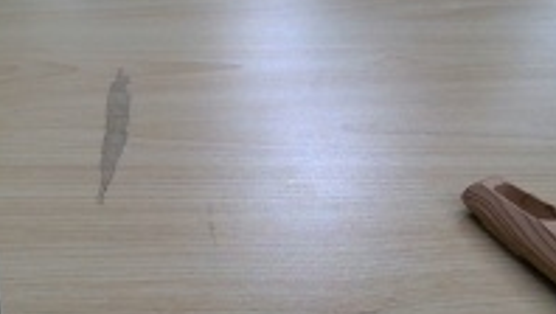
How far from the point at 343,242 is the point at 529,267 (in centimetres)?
5.5

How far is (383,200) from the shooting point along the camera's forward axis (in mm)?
208

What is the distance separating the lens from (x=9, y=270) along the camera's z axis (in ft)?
0.547

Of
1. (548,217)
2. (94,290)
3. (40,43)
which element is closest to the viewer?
(94,290)

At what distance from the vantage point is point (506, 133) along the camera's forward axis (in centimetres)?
25.0

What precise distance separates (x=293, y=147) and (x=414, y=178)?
0.045 metres

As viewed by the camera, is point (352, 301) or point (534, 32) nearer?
point (352, 301)

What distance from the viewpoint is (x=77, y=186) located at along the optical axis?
200 millimetres

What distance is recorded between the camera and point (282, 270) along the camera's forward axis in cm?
17.6

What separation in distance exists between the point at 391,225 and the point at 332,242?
2.2cm

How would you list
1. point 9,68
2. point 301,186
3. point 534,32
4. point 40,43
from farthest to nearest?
point 534,32, point 40,43, point 9,68, point 301,186

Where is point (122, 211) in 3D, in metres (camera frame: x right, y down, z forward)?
(-0.050, 0.018, 0.191)

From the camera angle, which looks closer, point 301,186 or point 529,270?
point 529,270

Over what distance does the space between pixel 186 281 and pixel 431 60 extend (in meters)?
0.182

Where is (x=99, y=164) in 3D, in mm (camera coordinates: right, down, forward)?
(-63, 3, 212)

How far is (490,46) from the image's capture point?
1.041ft

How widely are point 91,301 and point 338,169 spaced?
0.328 ft

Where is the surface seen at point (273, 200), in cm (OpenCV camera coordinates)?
(-0.2, 1.5, 20.3)

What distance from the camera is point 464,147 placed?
23.9cm

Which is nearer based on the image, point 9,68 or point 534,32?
point 9,68

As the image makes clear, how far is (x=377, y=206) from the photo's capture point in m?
0.205

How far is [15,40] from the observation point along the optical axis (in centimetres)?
28.7

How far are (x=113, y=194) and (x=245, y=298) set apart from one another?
6.2 cm
